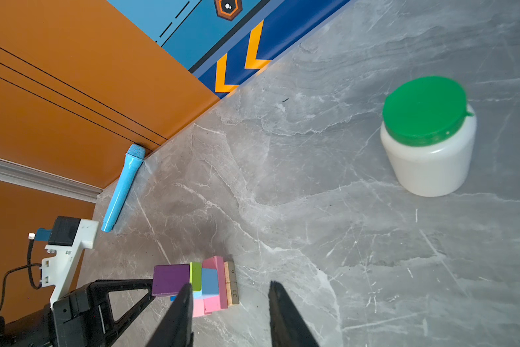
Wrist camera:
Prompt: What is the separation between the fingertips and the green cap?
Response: 14.9 cm.

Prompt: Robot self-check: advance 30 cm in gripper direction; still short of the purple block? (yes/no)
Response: No.

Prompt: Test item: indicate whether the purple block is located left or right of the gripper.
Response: Left.

